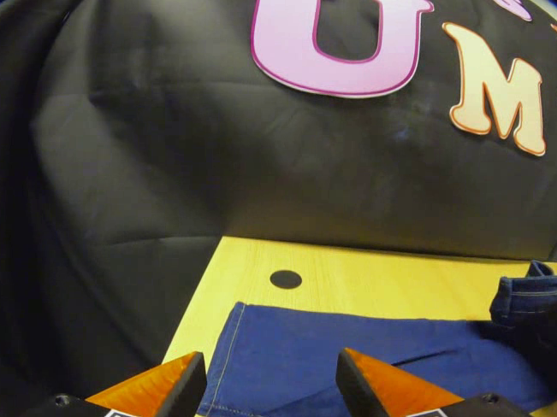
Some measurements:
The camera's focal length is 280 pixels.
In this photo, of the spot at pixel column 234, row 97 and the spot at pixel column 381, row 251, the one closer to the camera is the spot at pixel column 234, row 97.
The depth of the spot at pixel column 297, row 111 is 425 mm.
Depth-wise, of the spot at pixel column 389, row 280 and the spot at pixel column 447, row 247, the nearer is the spot at pixel column 389, row 280.
